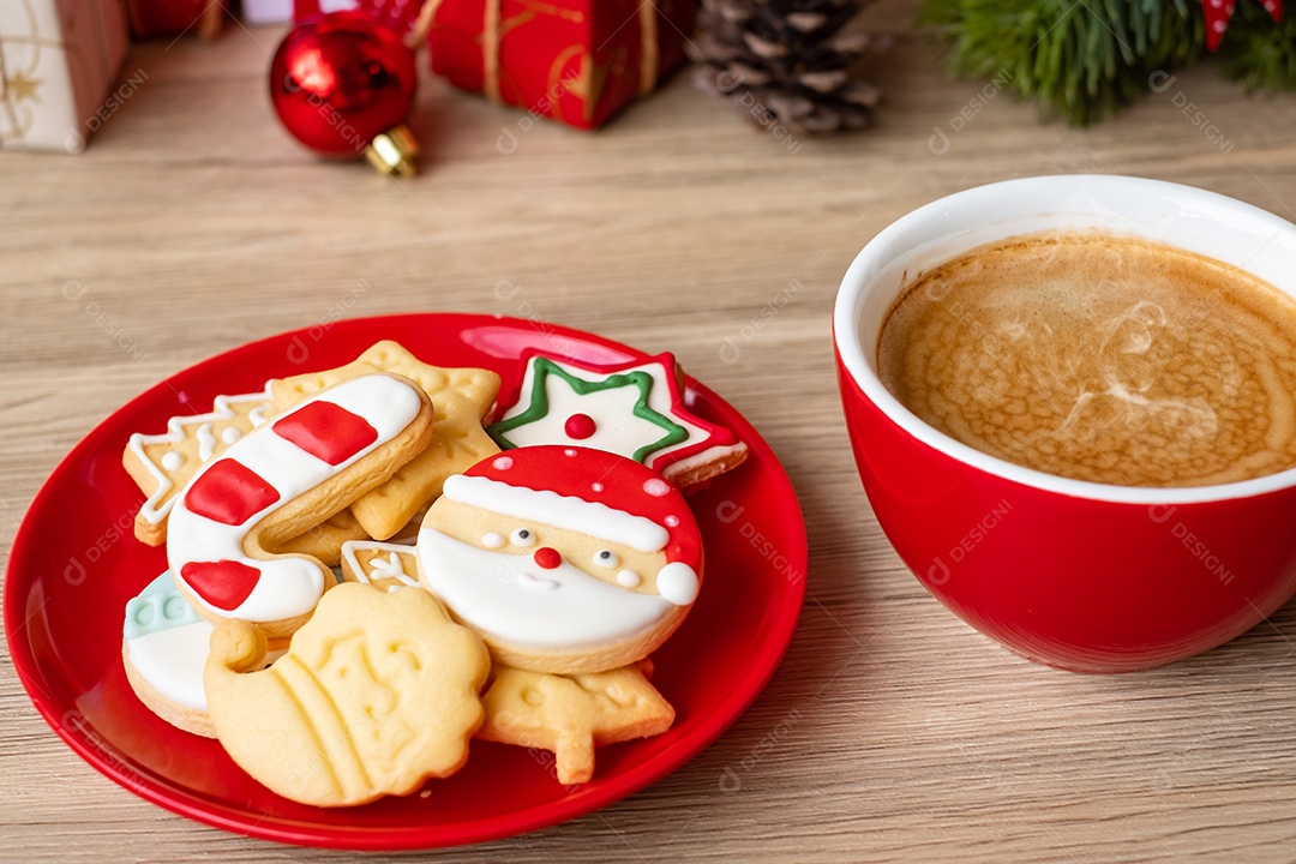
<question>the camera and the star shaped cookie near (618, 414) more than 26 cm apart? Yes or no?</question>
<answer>yes</answer>
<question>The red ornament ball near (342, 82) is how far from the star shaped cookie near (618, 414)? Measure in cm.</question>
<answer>16.0 cm</answer>
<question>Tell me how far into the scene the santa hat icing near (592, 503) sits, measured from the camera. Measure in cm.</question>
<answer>37.7 cm</answer>
